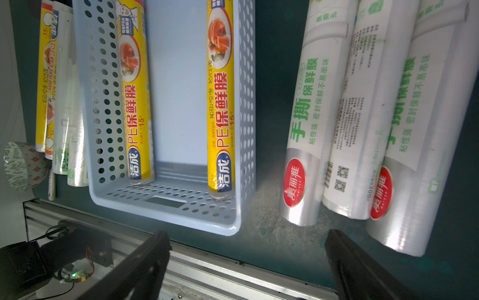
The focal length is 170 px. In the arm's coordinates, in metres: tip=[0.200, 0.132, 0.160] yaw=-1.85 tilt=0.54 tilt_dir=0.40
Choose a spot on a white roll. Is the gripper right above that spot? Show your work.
White roll: pixel (385, 23)
Where the gripper would land: (282, 180)
Gap right in the picture ≈ 0.094 m
Gap up in the picture ≈ 0.149 m
Picture right, in the arm's axes = (cos(yaw), sin(yaw)) = (cos(-1.85), sin(-1.85)) = (-0.276, -0.961)
Picture up, in the arm's axes = (-sin(yaw), cos(yaw)) = (0.961, -0.276)
Move = gap right · picture right + gap up · picture up = 0.094 · (-0.276, -0.961) + 0.149 · (0.961, -0.276) = (0.117, -0.131) m
New position = tip + move = (0.200, 0.132) + (0.117, -0.131) = (0.317, 0.001) m
Length of the move = √(0.117² + (-0.131)²) = 0.176 m
Lined up (within 0.02 m)? 0.176 ≥ 0.02, so no
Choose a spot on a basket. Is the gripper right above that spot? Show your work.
Basket: pixel (175, 200)
Where the gripper would land: (282, 180)
Gap right in the picture ≈ -0.142 m
Gap up in the picture ≈ -0.028 m
Picture right, in the arm's axes = (cos(yaw), sin(yaw)) = (cos(-1.85), sin(-1.85)) = (-0.276, -0.961)
Picture up, in the arm's axes = (-sin(yaw), cos(yaw)) = (0.961, -0.276)
Move = gap right · picture right + gap up · picture up = -0.142 · (-0.276, -0.961) + (-0.028) · (0.961, -0.276) = (0.012, 0.144) m
New position = tip + move = (0.200, 0.132) + (0.012, 0.144) = (0.212, 0.276) m
Length of the move = √(0.012² + 0.144²) = 0.144 m
Lined up (within 0.02 m)? 0.144 ≥ 0.02, so no
